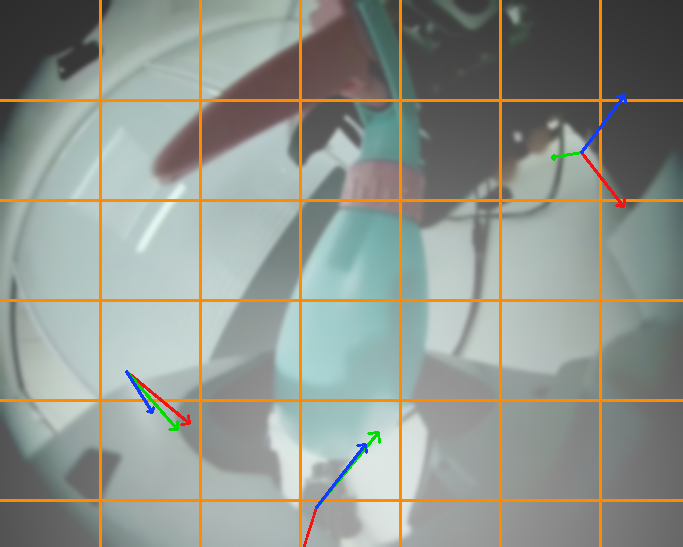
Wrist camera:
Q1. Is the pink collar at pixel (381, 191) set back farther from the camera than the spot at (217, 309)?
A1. no

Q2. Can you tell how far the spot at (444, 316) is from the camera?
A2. The depth of the spot at (444, 316) is 20.7 cm.

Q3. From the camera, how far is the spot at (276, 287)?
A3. The z-distance from the camera to the spot at (276, 287) is 40.3 cm.

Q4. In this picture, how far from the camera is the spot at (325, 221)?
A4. Along the camera's viewing axis, the spot at (325, 221) is 46.0 cm out.

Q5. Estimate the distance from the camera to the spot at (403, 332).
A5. In camera coordinates, the spot at (403, 332) has a depth of 6.8 cm.

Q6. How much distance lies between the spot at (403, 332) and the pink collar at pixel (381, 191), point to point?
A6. The pink collar at pixel (381, 191) lies at a distance from the spot at (403, 332) of about 6.5 cm.

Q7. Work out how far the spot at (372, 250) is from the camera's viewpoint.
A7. From where the picture was taken, the spot at (372, 250) is about 6.8 cm away.

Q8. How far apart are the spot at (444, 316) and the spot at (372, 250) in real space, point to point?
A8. The direct distance between the spot at (444, 316) and the spot at (372, 250) works out to 20.7 cm.

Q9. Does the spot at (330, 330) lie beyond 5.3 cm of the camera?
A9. yes

